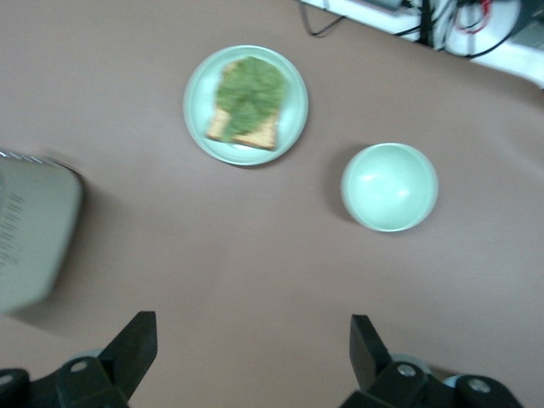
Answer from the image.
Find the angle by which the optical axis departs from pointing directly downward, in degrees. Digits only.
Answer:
4
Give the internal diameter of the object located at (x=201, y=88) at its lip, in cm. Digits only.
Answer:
19.1
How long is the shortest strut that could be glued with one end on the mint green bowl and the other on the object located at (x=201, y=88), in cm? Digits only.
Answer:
9.2
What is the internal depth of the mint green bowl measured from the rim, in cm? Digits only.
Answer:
4.4
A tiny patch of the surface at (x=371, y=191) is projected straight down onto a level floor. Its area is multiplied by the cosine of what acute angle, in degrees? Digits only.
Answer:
5
